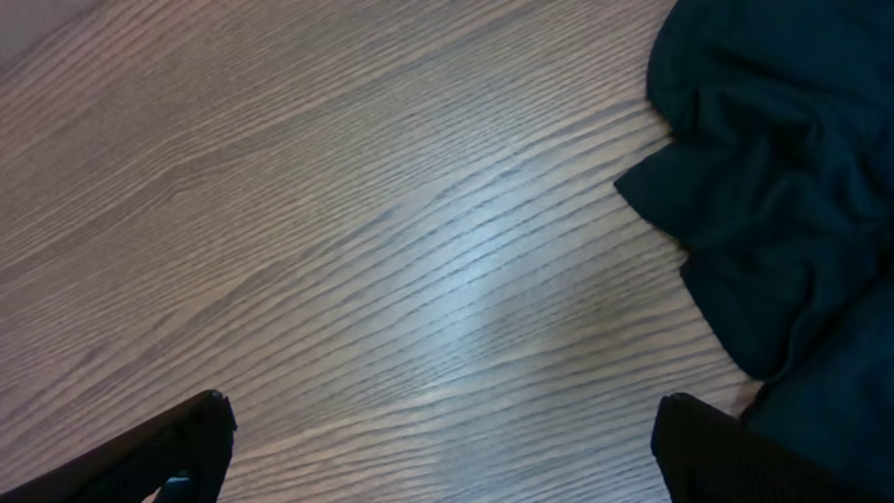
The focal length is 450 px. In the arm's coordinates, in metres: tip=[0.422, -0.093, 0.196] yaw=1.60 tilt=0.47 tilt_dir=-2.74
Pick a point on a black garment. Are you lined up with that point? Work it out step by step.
Black garment: at (764, 187)
Spot straight below the gripper: (501, 305)
Gap right in the picture ≈ 0.145 m
Gap up in the picture ≈ 0.070 m
Picture right, in the arm's axes = (cos(yaw), sin(yaw)) = (cos(1.60), sin(1.60)) = (-0.029, 1.000)
Picture up, in the arm's axes = (-sin(yaw), cos(yaw)) = (-1.000, -0.029)
Move = gap right × picture right + gap up × picture up = 0.145 × (-0.029, 1.000) + 0.070 × (-1.000, -0.029) = (-0.074, 0.143) m
New position = tip + move = (0.422, -0.093) + (-0.074, 0.143) = (0.348, 0.050) m
Distance to move = √((-0.074)² + 0.143²) = 0.161 m
Lined up (within 0.02 m)? 0.161 ≥ 0.02, so no
